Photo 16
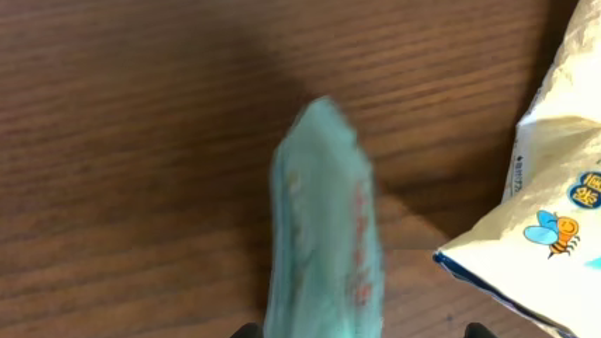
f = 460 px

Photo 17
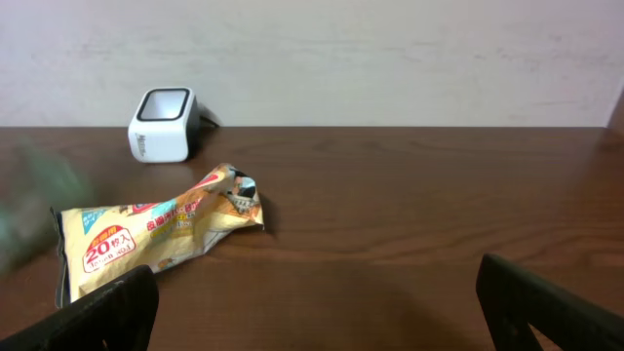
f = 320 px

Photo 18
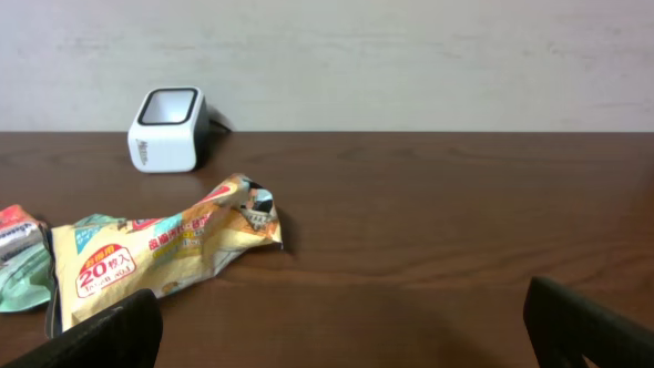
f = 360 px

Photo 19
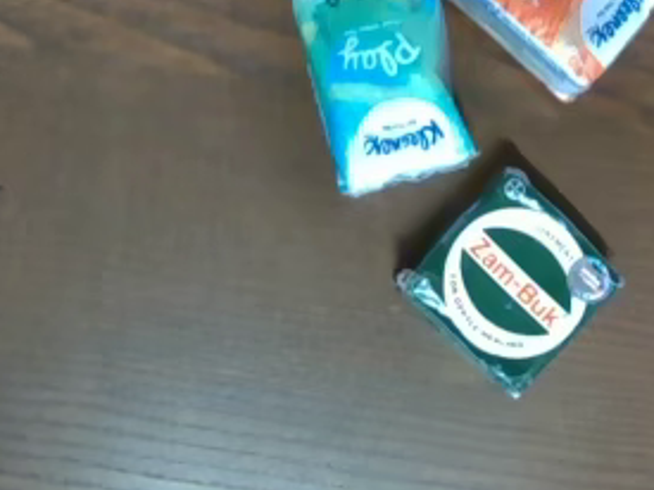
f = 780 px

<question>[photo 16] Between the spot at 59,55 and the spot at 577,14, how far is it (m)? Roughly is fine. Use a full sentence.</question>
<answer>The spot at 59,55 lies at a distance from the spot at 577,14 of about 0.24 metres.</answer>
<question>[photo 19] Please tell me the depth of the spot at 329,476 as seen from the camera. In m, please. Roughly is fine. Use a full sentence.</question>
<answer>Along the camera's viewing axis, the spot at 329,476 is 0.30 metres out.</answer>
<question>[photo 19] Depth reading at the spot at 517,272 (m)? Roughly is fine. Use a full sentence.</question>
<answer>The spot at 517,272 sits 0.28 metres from the camera.</answer>
